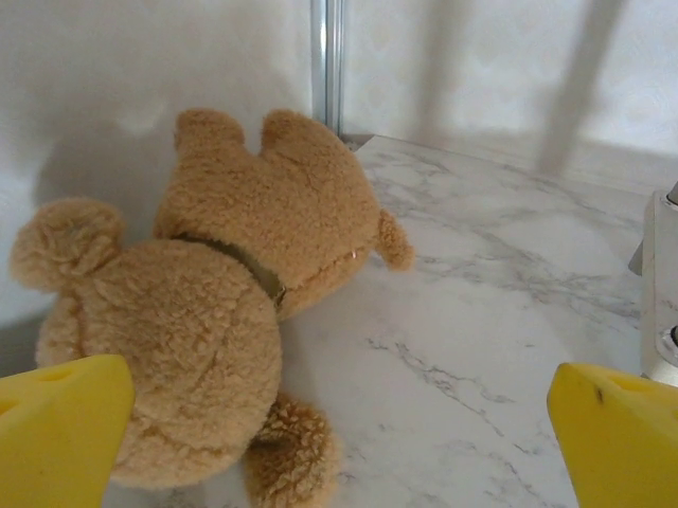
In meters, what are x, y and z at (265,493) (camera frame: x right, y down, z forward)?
(-0.033, 0.110, 0.187)

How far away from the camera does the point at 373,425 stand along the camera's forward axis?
9.38 inches

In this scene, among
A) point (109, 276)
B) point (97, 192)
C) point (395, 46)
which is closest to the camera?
point (109, 276)

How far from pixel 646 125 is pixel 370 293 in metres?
0.34

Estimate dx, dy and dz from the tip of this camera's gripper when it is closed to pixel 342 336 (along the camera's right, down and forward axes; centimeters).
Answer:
(0.3, 2.9, 19.5)

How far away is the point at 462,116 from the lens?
498 millimetres

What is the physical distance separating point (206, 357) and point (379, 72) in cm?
44.7

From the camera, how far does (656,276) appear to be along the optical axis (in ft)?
0.80

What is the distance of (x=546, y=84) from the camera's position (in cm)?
43.6

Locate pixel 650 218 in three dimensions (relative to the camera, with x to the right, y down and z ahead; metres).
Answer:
(0.229, -0.025, 0.300)

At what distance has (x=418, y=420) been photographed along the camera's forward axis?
241 millimetres

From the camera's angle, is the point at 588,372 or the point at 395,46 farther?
the point at 395,46

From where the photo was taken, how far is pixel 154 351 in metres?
0.17

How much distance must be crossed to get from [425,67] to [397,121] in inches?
3.01

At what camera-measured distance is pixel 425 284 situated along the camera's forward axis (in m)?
0.33

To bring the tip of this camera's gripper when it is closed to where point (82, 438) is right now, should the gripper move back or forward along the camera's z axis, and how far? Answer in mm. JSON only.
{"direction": "back", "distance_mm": 17}

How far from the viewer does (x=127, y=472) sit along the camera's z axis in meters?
0.17

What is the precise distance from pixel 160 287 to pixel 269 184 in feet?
0.29

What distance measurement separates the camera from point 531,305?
1.037 feet

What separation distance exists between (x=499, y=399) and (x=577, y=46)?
359 mm

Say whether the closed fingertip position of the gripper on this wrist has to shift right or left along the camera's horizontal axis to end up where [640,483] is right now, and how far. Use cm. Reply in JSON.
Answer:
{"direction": "right", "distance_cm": 4.8}

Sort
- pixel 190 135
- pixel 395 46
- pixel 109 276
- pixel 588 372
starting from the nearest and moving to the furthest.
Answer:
pixel 588 372 < pixel 109 276 < pixel 190 135 < pixel 395 46

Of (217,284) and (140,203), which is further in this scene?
(140,203)

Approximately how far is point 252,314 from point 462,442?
0.14m

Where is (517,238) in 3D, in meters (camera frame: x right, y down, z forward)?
(0.167, -0.013, 0.384)

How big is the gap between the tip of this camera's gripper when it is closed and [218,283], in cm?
11.7

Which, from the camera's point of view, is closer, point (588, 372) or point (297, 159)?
point (588, 372)
